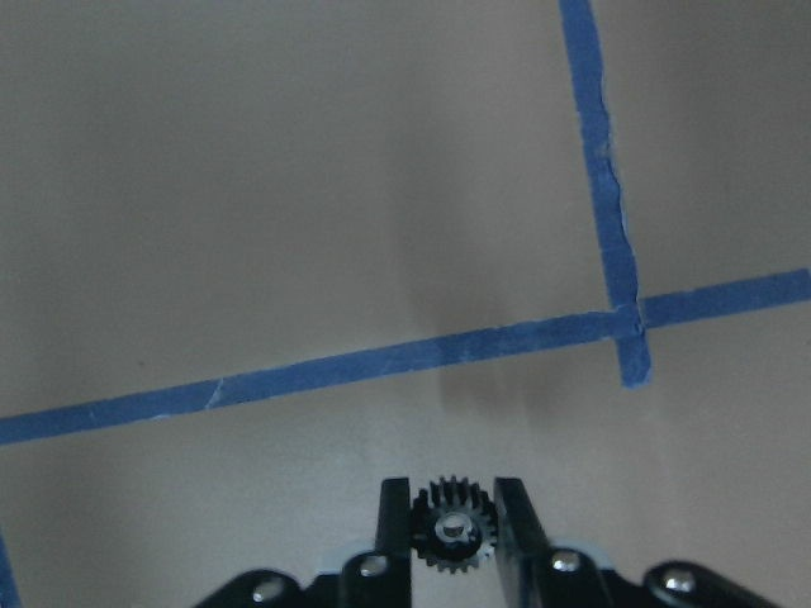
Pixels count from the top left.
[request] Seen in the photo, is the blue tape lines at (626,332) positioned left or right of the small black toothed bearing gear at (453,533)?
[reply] Right
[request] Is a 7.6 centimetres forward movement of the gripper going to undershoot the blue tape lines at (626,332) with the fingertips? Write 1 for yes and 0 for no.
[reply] 0
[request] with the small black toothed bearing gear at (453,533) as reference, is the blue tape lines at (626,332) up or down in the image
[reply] Up
